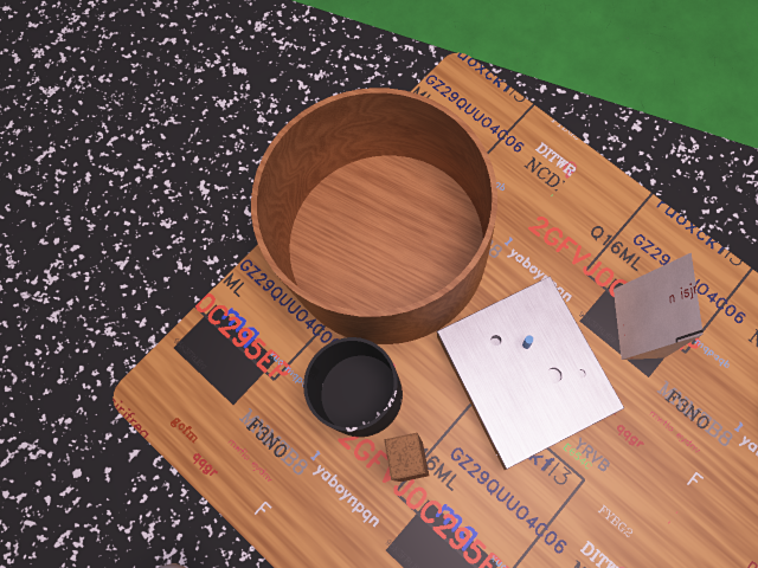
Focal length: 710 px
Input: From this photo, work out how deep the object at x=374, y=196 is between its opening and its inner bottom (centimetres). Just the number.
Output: 7.0
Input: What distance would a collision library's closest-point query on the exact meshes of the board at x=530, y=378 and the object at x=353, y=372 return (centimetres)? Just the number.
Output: 2.9
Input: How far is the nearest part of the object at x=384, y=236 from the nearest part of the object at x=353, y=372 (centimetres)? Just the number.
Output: 0.5
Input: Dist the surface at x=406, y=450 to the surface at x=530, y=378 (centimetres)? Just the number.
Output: 9.2
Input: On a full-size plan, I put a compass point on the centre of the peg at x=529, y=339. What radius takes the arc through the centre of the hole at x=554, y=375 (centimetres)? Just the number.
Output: 2.2
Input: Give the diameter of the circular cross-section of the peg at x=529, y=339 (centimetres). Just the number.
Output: 0.5
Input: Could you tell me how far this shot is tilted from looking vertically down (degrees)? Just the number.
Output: 17
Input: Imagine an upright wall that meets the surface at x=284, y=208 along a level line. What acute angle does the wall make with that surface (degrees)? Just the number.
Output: 1
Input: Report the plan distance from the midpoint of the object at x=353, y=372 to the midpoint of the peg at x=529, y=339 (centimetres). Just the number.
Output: 9.5
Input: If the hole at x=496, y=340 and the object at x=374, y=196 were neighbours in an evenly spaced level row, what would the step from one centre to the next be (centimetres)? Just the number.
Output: 8.7
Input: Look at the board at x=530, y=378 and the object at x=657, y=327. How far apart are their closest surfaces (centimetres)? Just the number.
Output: 1.7
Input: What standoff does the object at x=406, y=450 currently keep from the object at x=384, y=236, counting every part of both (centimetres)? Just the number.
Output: 5.6
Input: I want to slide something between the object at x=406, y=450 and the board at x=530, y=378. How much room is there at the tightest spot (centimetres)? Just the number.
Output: 3.3
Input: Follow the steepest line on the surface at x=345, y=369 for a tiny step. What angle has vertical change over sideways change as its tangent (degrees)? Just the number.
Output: 0
